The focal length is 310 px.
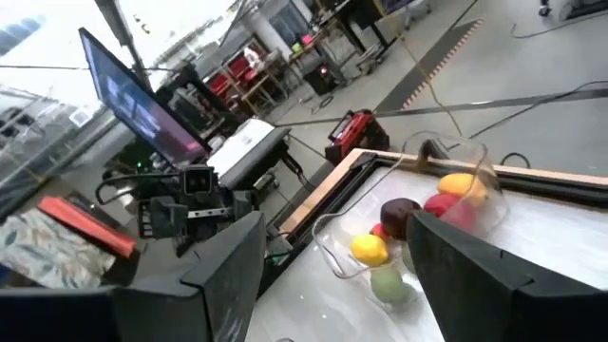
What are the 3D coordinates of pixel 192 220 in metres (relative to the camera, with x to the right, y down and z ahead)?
(-0.170, 0.072, 0.461)

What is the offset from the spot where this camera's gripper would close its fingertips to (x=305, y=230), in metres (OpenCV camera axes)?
(-0.013, 0.127, 0.676)

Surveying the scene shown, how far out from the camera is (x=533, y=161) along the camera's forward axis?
5.773 ft

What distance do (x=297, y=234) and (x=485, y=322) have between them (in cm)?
74.2

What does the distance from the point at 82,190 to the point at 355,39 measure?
454.6 centimetres

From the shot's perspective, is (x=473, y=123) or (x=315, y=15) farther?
(x=315, y=15)

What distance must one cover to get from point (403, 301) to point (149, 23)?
15.397 ft

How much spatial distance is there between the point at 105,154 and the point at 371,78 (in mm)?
3881

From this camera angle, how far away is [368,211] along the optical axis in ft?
2.192

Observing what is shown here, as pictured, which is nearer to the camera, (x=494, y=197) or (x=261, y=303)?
(x=494, y=197)

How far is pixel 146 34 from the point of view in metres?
4.036

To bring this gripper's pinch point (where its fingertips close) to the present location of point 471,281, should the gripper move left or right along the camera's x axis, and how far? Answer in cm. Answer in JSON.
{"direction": "right", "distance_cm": 2.8}

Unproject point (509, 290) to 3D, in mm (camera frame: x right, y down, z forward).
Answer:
(40, 23, 60)

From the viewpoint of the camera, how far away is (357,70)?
5115 millimetres

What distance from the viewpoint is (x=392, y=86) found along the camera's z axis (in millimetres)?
3849

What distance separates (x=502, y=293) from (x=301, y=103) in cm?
534.0

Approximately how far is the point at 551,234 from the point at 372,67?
196.73 inches

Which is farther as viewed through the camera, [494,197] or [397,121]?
[397,121]

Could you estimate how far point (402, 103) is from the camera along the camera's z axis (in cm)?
346.8

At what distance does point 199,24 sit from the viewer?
428.0cm

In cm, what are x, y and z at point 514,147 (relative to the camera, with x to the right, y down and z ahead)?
(131.0, -15.8, 193.9)

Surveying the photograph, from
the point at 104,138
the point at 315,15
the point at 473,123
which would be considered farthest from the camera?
the point at 315,15

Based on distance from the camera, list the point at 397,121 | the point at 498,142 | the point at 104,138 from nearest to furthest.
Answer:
1. the point at 498,142
2. the point at 397,121
3. the point at 104,138

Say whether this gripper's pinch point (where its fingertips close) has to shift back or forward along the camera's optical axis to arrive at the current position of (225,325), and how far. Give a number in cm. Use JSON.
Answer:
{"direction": "back", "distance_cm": 3.6}

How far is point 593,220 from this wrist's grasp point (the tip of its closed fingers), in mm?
399

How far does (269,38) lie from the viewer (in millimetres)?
4746

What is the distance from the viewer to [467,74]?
3040 mm
